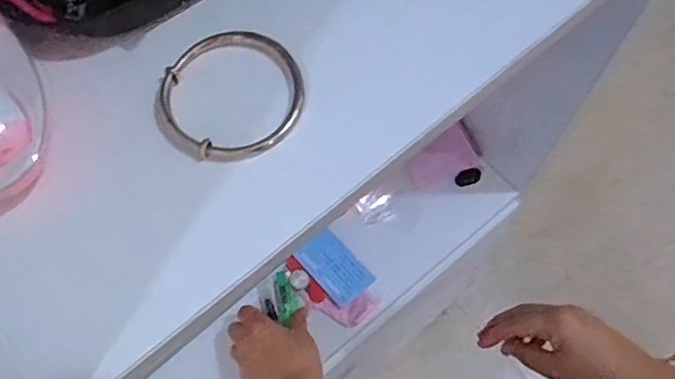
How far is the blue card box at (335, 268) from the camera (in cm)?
67.9
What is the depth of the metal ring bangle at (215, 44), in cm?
28.6
